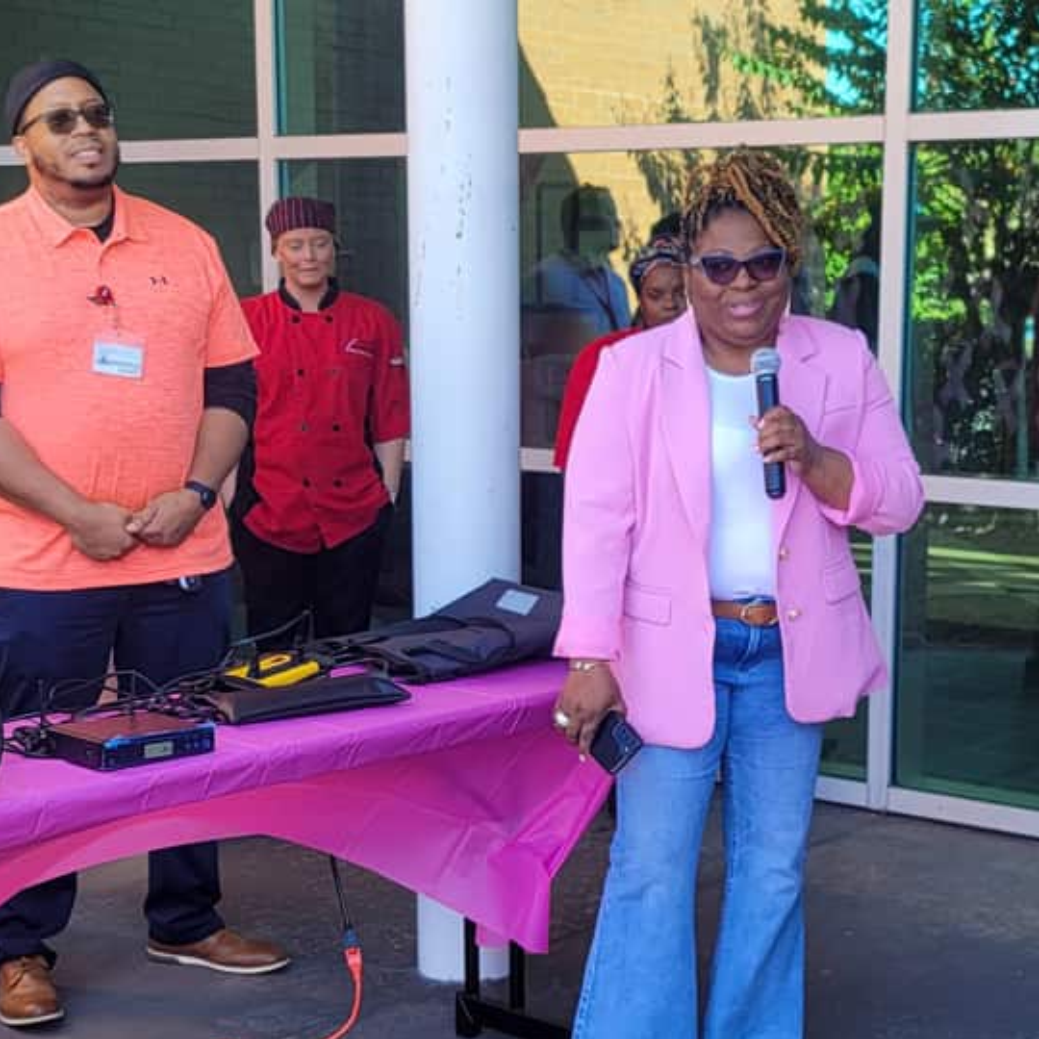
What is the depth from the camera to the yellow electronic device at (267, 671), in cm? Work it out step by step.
Edge pixels: (223, 673), (324, 667)
Real size parallel to the image plane ~ 18.6 cm
Size in pixels = sqrt((324 - 223)**2 + (673 - 667)**2) = 101 px
Focal length ~ 2070 px
Depth = focal length * real size / size in pixels = 2070 * 18.6 / 101 = 381.2 cm
